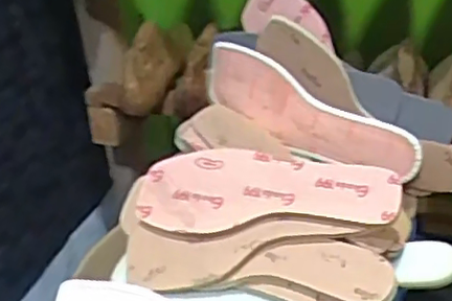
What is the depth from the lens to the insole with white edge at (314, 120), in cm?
68.2
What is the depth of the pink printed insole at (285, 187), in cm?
59.4
